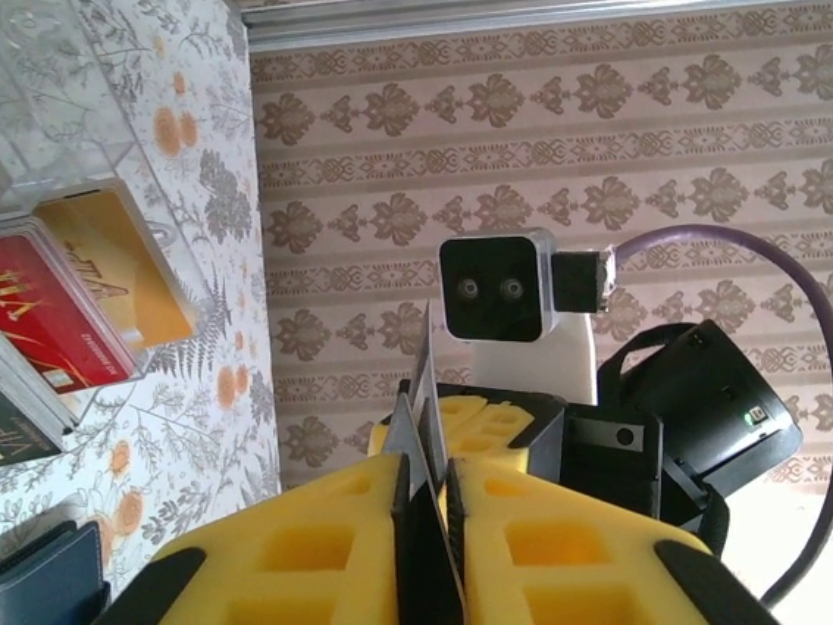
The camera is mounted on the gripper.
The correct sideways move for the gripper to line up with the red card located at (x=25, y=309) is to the left.
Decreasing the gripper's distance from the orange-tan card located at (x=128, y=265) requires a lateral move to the left.
